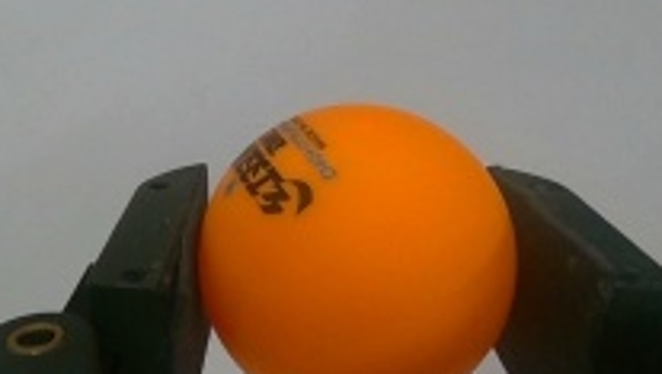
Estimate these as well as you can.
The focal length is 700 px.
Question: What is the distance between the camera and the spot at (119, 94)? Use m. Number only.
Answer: 0.256

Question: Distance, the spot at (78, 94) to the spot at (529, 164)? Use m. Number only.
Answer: 0.175

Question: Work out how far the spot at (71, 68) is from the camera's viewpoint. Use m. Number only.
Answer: 0.257

